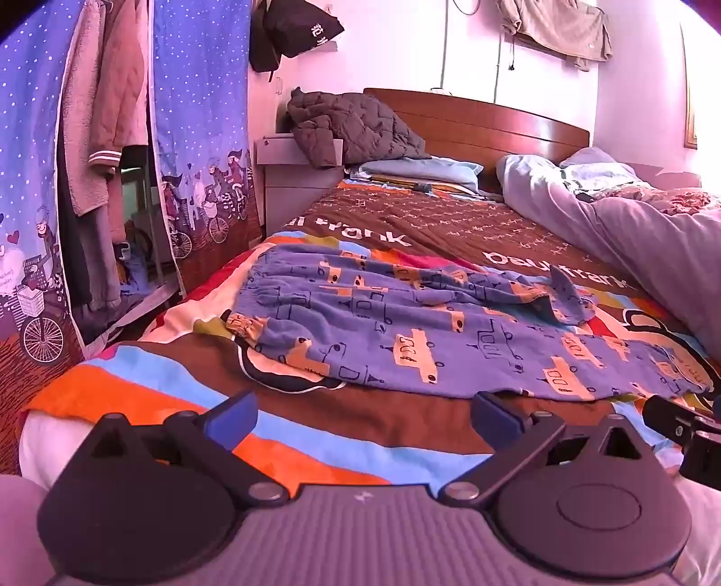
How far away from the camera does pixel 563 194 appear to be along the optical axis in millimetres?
1011

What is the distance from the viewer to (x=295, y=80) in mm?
1703

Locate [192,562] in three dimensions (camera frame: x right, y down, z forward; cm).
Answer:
(-2.7, 4.0, 3.7)

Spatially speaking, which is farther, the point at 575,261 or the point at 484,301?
the point at 575,261

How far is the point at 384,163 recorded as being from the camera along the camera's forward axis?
154.1cm

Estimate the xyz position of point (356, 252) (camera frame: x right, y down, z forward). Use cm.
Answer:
(-1.6, -11.2, 61.6)

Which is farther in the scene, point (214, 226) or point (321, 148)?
point (321, 148)

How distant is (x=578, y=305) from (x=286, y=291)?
46.3 cm

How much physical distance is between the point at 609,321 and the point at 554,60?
208.8 cm

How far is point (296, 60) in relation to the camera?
1.647 m

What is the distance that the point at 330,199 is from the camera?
1007 mm

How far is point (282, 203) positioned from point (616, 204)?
1496mm

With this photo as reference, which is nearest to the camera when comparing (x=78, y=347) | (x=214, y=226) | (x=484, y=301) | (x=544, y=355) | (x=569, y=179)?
(x=544, y=355)

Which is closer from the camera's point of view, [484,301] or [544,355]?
[544,355]

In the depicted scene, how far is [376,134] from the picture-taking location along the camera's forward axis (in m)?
1.464

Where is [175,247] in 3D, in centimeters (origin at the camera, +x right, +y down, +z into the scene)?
(-57.6, -20.0, 89.3)

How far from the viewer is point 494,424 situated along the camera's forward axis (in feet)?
0.369

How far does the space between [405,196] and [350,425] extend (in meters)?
1.207

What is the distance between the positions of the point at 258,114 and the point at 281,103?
1.047 feet

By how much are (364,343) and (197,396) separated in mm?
174

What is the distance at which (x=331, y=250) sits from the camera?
1.766 ft

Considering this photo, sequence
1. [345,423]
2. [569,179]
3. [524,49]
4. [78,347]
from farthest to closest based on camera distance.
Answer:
[524,49], [569,179], [78,347], [345,423]

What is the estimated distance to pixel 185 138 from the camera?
2.665 ft
